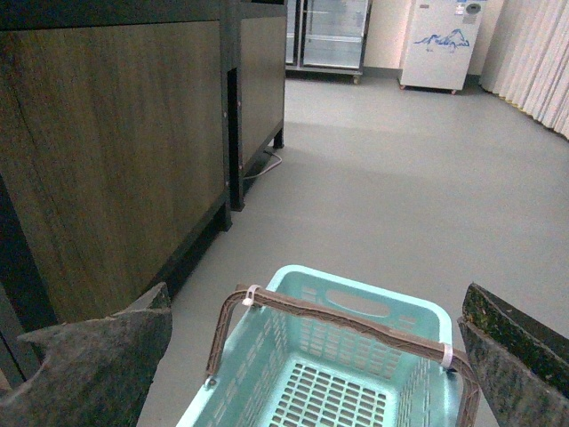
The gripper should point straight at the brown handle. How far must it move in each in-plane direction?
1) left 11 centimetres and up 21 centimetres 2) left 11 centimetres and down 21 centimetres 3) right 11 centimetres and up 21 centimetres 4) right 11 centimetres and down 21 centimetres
4) right 11 centimetres and down 21 centimetres
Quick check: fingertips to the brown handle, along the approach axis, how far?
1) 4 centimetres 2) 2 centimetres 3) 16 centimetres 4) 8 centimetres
3) 16 centimetres
